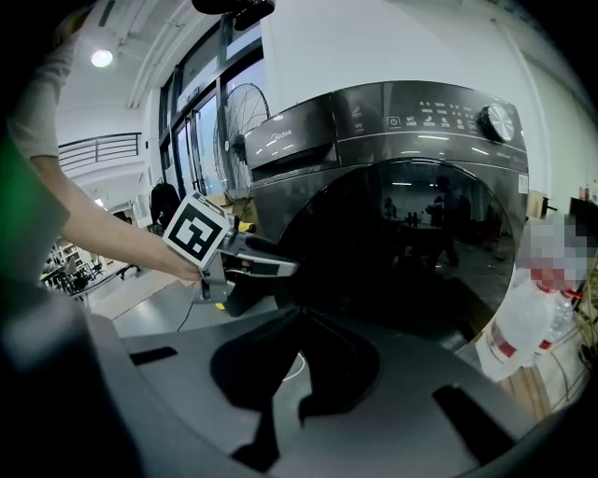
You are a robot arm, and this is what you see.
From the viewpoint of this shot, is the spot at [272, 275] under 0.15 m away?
No.
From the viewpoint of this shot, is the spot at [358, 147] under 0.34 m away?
Yes.
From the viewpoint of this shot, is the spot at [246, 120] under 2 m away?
Yes.
